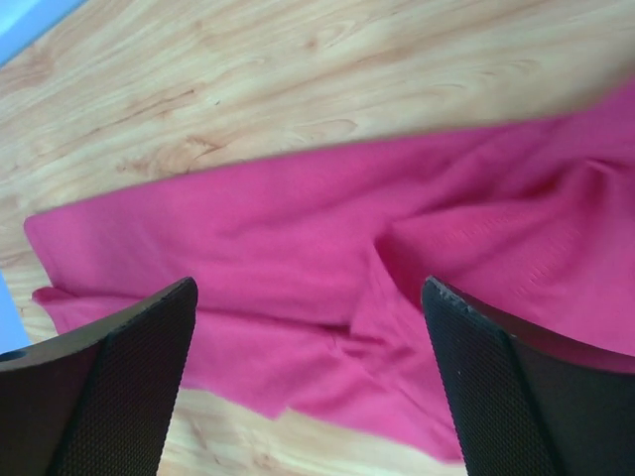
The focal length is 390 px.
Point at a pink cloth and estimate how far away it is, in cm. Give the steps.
Position in the image: (310, 250)
Opposite edges: (326, 150), (384, 436)
Size in the image = √((384 − 326)² + (436 − 150)²) = 292 px
Actual size ≈ 20.1 cm
Distance from the camera = focal length × actual size ÷ size in the image = 390 × 20.1 ÷ 292 = 26.8 cm
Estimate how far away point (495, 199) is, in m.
0.185
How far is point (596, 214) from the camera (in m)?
0.168
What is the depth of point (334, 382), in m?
0.273
